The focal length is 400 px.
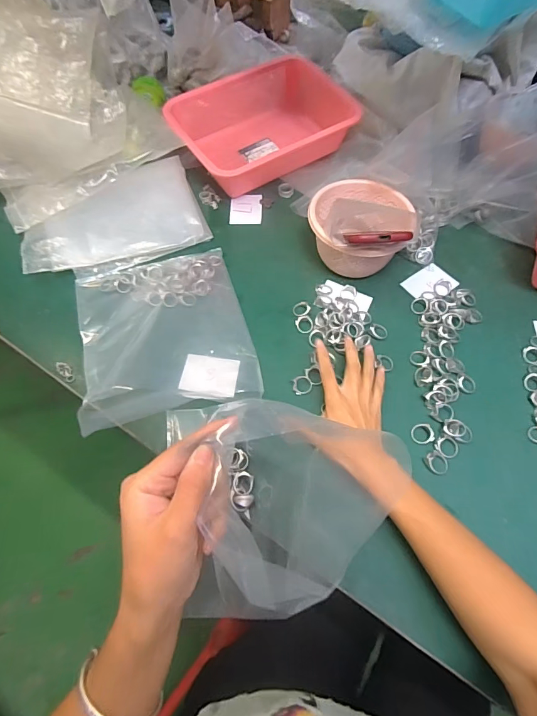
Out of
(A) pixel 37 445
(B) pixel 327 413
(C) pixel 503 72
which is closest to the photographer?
(B) pixel 327 413

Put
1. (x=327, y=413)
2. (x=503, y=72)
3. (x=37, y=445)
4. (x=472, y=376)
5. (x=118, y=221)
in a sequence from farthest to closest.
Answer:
(x=37, y=445), (x=503, y=72), (x=118, y=221), (x=472, y=376), (x=327, y=413)

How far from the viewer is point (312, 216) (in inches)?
21.80

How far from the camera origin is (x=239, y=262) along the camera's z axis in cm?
62.2

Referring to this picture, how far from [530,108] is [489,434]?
612 millimetres

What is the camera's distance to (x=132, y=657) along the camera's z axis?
25.5 centimetres

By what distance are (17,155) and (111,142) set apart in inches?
5.94

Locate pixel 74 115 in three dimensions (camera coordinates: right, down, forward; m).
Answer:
(-0.321, -0.403, 0.649)

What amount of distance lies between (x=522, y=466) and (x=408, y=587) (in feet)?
0.652

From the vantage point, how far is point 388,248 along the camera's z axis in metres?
0.519

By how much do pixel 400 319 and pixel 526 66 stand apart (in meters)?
0.686

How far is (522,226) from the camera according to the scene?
2.104 feet

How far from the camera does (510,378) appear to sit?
20.53 inches

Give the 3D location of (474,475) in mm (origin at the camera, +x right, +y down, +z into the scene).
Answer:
(240, 136, 461)

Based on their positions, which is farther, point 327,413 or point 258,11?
point 258,11

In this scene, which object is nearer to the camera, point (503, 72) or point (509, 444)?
point (509, 444)

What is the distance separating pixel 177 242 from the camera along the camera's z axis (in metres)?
0.614

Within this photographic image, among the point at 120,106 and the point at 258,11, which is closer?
the point at 120,106

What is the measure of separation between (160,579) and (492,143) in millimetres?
868

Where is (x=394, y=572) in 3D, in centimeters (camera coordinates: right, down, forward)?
(13.1, 22.1, 41.5)

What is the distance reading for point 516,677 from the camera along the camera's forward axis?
0.998 ft

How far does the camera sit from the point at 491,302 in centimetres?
59.2

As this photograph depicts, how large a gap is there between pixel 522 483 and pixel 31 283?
70.6 centimetres
